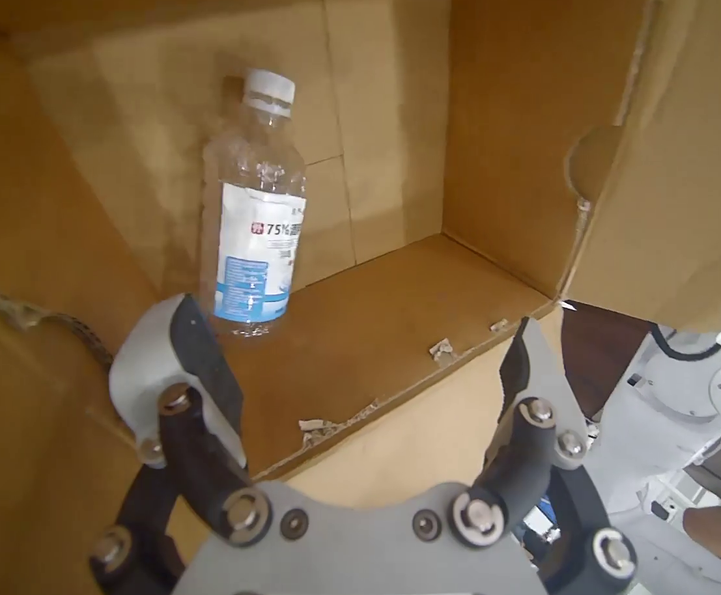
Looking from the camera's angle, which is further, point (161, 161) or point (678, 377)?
point (678, 377)

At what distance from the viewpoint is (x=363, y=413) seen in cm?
20.4

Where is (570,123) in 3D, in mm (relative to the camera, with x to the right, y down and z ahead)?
(141, -117, 202)

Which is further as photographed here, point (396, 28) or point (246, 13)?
point (396, 28)

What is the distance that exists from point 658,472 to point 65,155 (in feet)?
2.082

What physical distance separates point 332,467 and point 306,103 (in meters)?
0.254

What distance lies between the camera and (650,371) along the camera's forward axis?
315 millimetres

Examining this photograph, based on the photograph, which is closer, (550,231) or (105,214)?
(105,214)

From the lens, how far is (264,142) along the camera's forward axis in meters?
0.190

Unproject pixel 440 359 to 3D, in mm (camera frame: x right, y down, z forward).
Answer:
(60, 46, 230)

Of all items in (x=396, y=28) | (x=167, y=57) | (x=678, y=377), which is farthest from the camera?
(x=678, y=377)

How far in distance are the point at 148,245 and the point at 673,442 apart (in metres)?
0.551

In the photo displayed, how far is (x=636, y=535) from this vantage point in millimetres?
377

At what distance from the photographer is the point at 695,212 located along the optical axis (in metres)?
0.182

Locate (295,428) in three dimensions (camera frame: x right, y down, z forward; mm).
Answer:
(-43, 86, 200)

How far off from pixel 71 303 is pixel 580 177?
300 millimetres

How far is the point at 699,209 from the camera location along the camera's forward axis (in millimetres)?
180

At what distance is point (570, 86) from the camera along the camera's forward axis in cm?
19.2

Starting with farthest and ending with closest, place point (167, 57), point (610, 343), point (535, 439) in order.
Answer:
point (610, 343), point (167, 57), point (535, 439)

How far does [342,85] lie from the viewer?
236mm

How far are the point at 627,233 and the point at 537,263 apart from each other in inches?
2.66

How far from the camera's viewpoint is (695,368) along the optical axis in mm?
269

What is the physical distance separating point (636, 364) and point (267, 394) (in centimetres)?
40.9
